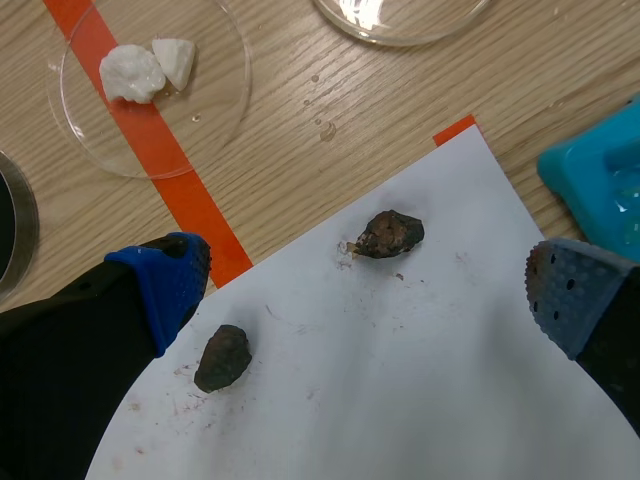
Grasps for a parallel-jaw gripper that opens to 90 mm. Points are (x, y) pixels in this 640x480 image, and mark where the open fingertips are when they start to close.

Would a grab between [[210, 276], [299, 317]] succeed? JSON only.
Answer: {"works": false, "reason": "misses"}

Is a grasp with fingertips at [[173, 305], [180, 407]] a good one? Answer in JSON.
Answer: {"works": false, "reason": "misses"}

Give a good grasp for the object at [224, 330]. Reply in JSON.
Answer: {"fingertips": [[187, 343], [271, 371]]}

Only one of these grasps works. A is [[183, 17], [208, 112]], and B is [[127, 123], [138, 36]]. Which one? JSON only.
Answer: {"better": "B", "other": "slips"}

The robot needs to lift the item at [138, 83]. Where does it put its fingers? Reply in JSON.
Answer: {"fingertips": [[141, 29], [165, 124]]}

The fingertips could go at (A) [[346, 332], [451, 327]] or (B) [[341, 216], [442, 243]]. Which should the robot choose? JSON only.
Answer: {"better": "B", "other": "misses"}

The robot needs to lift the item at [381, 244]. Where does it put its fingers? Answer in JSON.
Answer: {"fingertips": [[385, 186], [390, 282]]}

